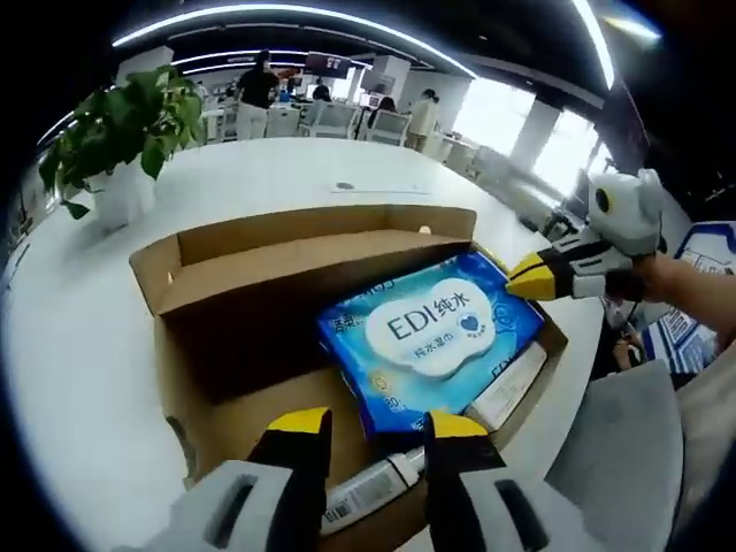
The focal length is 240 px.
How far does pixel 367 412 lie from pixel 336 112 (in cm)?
273.0

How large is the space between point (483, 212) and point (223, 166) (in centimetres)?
74.7

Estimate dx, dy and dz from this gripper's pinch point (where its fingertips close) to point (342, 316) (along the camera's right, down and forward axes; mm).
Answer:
(-25, -38, 50)

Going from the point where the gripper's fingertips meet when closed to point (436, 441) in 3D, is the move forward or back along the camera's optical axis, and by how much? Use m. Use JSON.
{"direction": "back", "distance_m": 0.044}

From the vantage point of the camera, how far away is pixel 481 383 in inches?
6.04

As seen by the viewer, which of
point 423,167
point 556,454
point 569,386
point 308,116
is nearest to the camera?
point 556,454

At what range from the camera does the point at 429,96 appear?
95.26 inches

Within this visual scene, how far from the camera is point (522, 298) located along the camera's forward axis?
0.202 meters

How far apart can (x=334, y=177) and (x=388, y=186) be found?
134mm

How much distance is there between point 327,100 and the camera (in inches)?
73.87

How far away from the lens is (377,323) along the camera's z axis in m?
0.173

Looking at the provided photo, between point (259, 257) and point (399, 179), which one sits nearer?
point (259, 257)

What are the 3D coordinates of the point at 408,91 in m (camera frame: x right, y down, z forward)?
(0.654, -4.658, 3.911)

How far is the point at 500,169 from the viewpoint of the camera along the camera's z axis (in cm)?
341.6

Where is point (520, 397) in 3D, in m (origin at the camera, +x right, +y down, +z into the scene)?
(0.108, 0.075, 0.153)

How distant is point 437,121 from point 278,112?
2279 millimetres

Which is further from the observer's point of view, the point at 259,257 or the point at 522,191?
the point at 522,191

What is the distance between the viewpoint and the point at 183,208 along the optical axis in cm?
30.7

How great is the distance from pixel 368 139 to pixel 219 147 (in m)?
2.433

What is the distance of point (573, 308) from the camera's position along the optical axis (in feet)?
1.400

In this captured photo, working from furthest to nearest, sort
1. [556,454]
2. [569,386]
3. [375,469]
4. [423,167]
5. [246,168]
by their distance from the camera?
1. [423,167]
2. [246,168]
3. [569,386]
4. [556,454]
5. [375,469]

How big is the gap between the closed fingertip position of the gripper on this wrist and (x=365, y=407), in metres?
0.020

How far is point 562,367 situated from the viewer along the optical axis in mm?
285

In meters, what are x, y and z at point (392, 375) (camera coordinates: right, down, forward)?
(0.008, 0.048, 0.150)

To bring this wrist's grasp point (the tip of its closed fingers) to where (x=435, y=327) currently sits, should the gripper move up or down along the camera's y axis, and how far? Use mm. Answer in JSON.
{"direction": "up", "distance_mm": 30}

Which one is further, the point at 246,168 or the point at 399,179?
the point at 399,179

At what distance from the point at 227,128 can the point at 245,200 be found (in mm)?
2663
